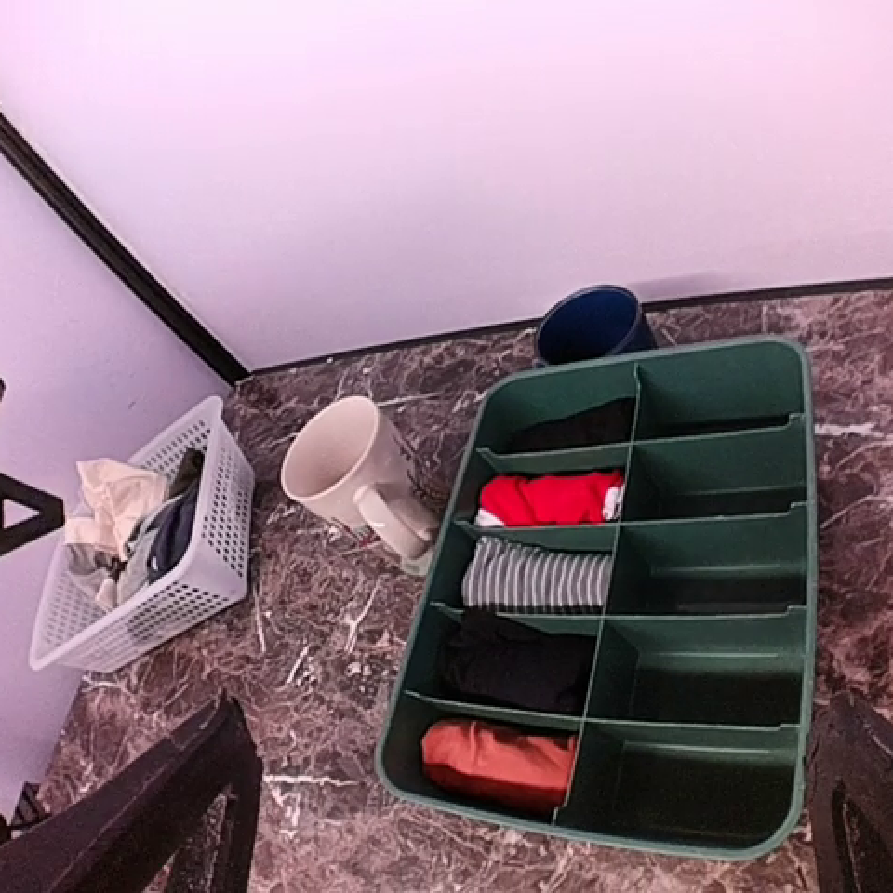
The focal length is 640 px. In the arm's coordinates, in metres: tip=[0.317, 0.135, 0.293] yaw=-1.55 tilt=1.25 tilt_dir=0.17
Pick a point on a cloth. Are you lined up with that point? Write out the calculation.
Cloth: pixel (473, 758)
Going straight down, the gripper lands at: (732, 860)
Error right in the image ≈ -0.144 m
Error up in the image ≈ 0.078 m
Image right, in the arm's axes = (cos(yaw), sin(yaw)) = (cos(-1.55), sin(-1.55)) = (0.021, -1.000)
Image up, in the arm's axes = (-sin(yaw), cos(yaw)) = (1.000, 0.021)
Move = error right × image right + error up × image up = -0.144 × (0.021, -1.000) + 0.078 × (1.000, 0.021) = (0.075, 0.146) m
Goal = tip + move = (0.317, 0.135) + (0.075, 0.146) = (0.392, 0.281) m
Distance to move = √(0.075² + 0.146²) = 0.164 m
Lined up (within 0.02 m)? 0.164 ≥ 0.02, so no
